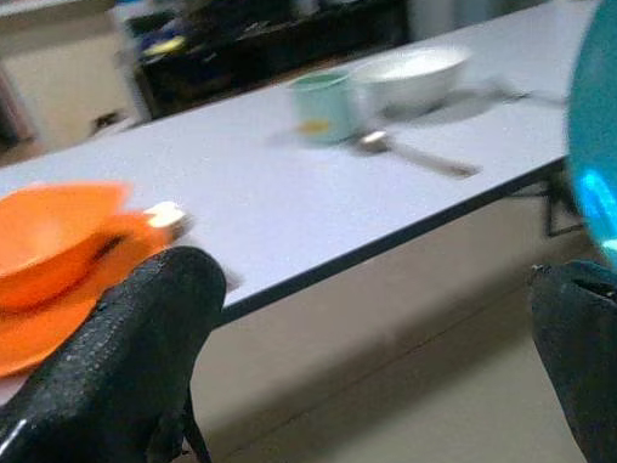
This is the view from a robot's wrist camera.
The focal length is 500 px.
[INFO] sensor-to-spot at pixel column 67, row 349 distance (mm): 64
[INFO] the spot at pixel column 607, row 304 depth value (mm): 72
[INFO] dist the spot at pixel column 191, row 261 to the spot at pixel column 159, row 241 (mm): 359
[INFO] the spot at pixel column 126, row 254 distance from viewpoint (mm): 425
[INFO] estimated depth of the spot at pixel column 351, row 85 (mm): 597
